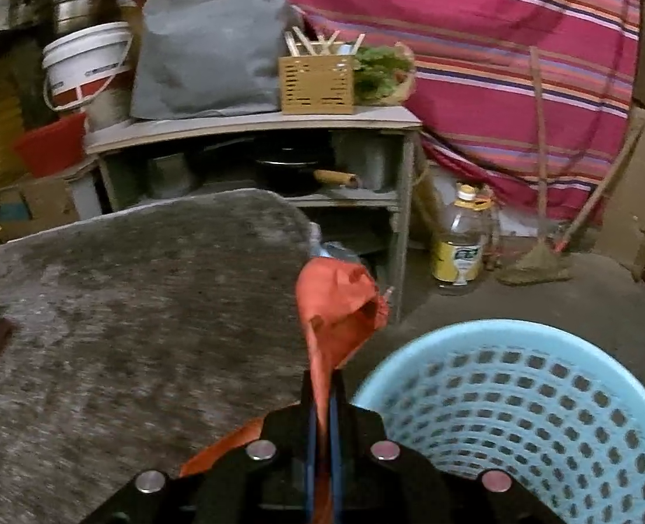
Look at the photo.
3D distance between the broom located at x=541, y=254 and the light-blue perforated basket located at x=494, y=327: 1.086 metres.
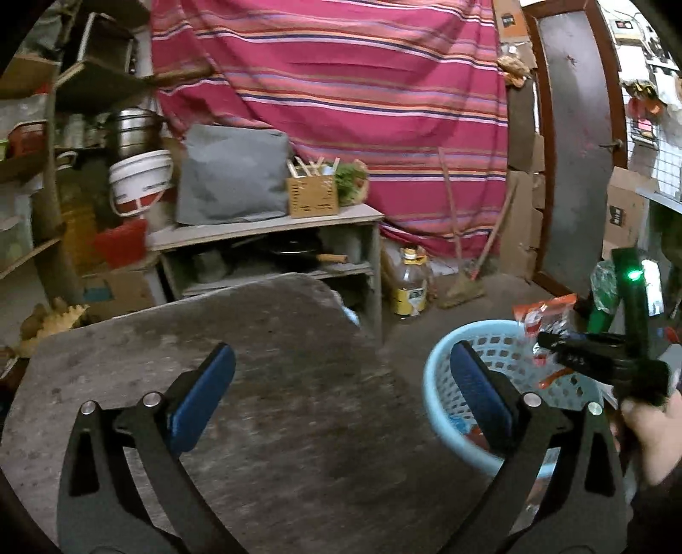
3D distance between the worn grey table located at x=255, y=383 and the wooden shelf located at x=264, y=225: 0.580 metres.
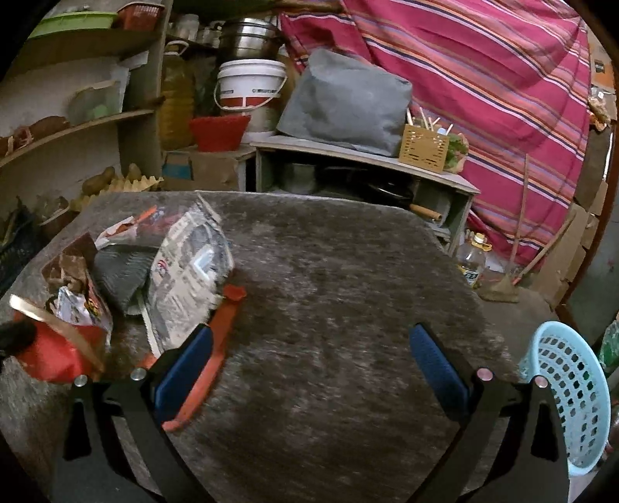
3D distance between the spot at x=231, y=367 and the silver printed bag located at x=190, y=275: 0.077 metres.
